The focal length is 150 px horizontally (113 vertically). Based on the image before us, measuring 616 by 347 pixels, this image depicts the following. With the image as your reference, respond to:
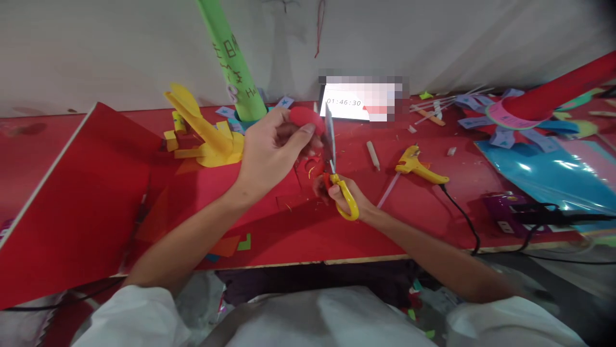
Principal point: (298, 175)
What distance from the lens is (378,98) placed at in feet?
1.767

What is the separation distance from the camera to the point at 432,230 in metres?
0.314

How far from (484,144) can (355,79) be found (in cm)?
41.4

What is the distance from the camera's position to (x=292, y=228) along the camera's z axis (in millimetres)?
312

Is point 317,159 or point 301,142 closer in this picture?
point 301,142

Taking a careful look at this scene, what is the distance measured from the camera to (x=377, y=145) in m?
0.405

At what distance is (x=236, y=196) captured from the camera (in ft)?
0.569

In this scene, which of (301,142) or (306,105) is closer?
(301,142)

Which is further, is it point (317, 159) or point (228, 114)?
point (228, 114)

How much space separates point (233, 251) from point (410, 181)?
1.417ft

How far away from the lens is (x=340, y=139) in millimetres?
414

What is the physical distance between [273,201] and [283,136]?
0.208 meters

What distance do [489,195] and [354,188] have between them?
360 millimetres

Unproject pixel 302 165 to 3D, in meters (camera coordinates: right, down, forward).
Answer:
(0.010, -0.033, 0.375)

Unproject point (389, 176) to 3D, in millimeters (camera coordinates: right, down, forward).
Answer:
(219, 3, 366)

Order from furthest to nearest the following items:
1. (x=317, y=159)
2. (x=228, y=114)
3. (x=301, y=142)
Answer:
(x=228, y=114) > (x=317, y=159) > (x=301, y=142)

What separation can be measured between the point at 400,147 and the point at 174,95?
1.588ft

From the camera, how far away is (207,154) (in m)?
0.392

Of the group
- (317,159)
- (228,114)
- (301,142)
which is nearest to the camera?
(301,142)

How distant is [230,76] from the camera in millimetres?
264

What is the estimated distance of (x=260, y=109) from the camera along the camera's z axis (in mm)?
353

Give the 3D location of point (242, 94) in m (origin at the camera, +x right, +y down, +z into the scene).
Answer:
(-0.110, -0.208, 0.298)

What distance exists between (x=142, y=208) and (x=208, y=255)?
0.686 feet
